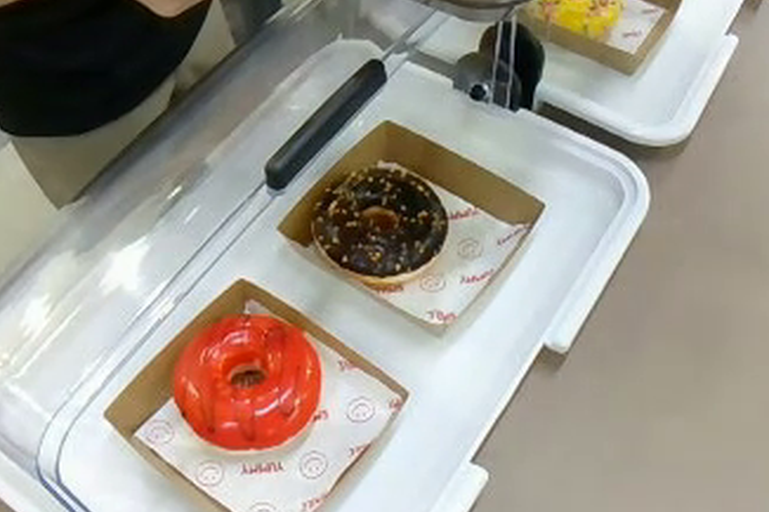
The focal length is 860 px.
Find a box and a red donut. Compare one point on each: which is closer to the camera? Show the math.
Box: pixel (390, 142), depth ≈ 63.1 cm
Red donut: pixel (248, 373), depth ≈ 51.8 cm
Comparison: 51.8 < 63.1
Answer: red donut
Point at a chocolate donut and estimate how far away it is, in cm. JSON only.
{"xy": [380, 220], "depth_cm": 58.6}
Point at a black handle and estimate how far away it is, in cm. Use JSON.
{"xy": [369, 79], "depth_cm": 42.0}
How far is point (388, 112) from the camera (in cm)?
65.9
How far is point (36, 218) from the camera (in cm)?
172.1
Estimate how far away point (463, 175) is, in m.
0.62
